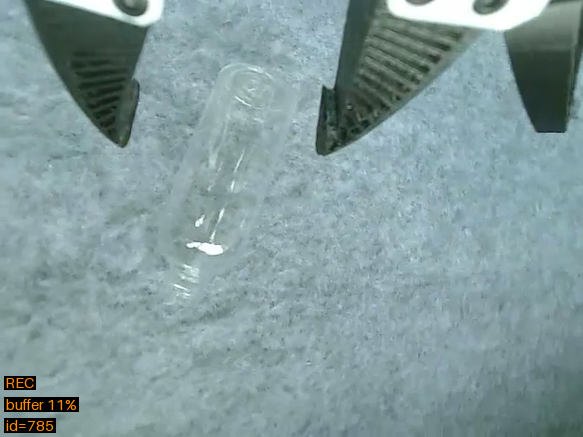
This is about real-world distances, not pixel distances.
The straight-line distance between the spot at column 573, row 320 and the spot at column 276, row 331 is 30.3cm.
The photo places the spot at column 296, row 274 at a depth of 23.7cm.
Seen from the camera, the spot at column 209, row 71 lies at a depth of 21.4cm.
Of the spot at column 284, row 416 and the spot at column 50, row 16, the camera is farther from the spot at column 284, row 416.
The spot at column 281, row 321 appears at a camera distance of 23.2cm.
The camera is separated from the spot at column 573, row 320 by 37.0cm.
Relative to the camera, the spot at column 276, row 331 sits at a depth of 23.0cm.
